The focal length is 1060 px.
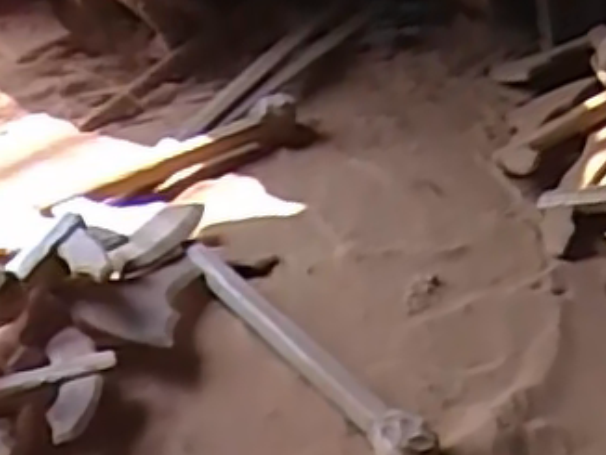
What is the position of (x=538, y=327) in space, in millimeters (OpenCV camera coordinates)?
(238, 102, 1056)

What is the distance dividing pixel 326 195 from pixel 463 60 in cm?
40.7

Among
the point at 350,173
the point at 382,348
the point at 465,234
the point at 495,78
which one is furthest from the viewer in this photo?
the point at 495,78

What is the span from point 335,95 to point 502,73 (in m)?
0.241

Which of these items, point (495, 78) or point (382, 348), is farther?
point (495, 78)

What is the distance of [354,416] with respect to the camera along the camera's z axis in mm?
964

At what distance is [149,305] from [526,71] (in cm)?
68.2

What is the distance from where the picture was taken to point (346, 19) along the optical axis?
5.012 feet

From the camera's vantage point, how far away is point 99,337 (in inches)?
39.22

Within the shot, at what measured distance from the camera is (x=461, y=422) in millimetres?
958

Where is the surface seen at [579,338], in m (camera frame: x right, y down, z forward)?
(0.277, 0.112, 1.041)

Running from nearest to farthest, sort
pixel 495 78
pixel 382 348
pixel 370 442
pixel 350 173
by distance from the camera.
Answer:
pixel 370 442, pixel 382 348, pixel 350 173, pixel 495 78

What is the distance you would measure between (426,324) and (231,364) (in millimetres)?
203

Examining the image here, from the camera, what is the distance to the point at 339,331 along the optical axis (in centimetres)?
106.1

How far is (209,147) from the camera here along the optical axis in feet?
4.352

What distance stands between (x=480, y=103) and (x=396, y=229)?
32.8 centimetres

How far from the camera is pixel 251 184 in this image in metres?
1.274

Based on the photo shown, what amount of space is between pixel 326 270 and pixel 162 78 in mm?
476

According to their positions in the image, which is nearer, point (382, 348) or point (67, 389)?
point (67, 389)

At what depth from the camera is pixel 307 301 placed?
1.103 m

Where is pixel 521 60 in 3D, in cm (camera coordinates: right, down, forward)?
(30.5, -23.4, 147.5)

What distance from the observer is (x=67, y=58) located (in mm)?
1530

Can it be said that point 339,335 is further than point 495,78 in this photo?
No
